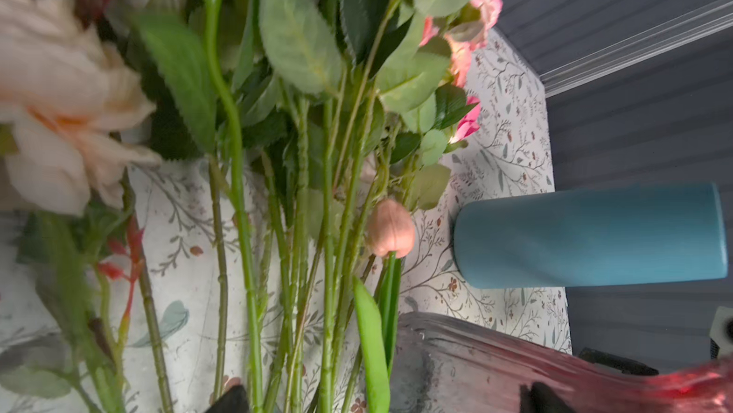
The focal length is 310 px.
(1) Sliding the blue cup straight sideways out of the frame, which way is the shorter trip, right or left?
Solution: right
(2) To touch the rose at (29, 74), would the camera have to travel farther than the blue cup is from it?
Solution: no
(3) If I'm facing the camera, should I look to my left or right of the rose at (29, 74) to find the blue cup?
Solution: left
(4) Suppose the robot wants the rose at (29, 74) to leave its view as fast as possible. Should it rotate the camera left or right?
Solution: right
